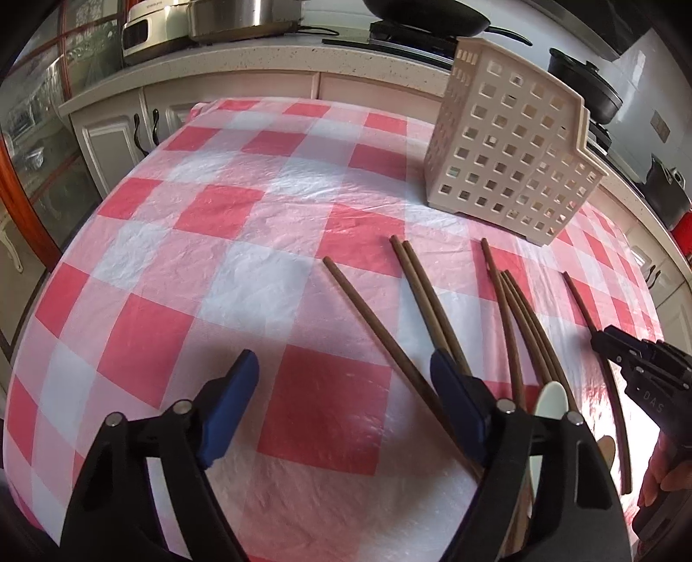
Pixel (391, 445) is at a depth of 11 cm.
The front-to-back separation from pixel (289, 445) back to pixel (152, 224) is 6 cm.
Pixel (289, 445) and pixel (152, 224) sit about 19 cm from each other.
Relative to the camera, pixel (430, 68) sits at a depth of 26 cm.
